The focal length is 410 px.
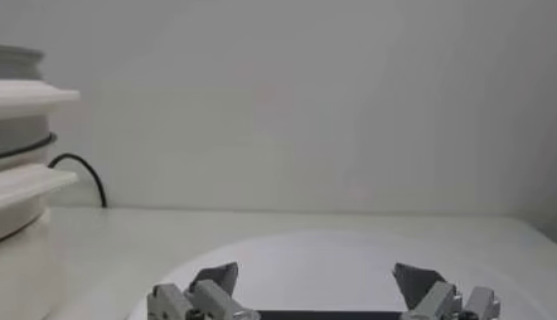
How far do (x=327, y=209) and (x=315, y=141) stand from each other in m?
0.108

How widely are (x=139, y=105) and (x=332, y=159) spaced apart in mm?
297

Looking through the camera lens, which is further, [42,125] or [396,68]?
[396,68]

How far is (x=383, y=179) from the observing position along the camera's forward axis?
620 millimetres

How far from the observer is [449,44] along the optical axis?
0.569 meters

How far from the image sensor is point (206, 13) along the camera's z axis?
0.586 m

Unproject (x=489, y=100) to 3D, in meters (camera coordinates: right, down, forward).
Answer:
(0.305, -0.086, 0.581)

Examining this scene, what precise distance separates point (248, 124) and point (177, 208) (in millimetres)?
178

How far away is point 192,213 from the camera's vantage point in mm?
637

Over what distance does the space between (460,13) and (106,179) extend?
0.575 meters

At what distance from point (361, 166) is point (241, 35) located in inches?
10.11

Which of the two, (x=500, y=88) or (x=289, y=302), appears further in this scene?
(x=500, y=88)

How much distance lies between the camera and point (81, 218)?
2.014 ft

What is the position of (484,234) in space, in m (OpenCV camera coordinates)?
(0.285, 0.104, 0.551)

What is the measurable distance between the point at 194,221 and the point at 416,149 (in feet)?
1.128

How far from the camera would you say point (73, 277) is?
0.433 metres

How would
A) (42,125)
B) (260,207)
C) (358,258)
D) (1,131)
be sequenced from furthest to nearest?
(260,207), (358,258), (42,125), (1,131)

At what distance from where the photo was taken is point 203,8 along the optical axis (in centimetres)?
58.5

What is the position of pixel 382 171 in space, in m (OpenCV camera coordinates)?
(0.158, 0.018, 0.617)

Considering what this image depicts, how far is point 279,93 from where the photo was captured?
23.72 inches

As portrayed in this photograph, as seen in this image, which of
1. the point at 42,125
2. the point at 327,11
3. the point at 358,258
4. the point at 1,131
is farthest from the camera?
the point at 327,11

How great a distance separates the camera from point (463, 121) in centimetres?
59.1

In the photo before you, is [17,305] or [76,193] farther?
[76,193]
